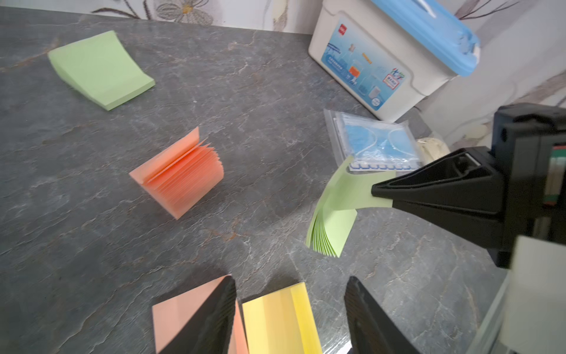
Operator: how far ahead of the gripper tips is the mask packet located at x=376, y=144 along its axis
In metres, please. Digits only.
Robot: 0.333
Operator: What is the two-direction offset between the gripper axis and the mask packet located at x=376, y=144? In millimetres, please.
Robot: right 186 and down 44
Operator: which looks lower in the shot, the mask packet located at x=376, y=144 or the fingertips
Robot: the fingertips
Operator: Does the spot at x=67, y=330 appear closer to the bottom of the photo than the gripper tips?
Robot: yes
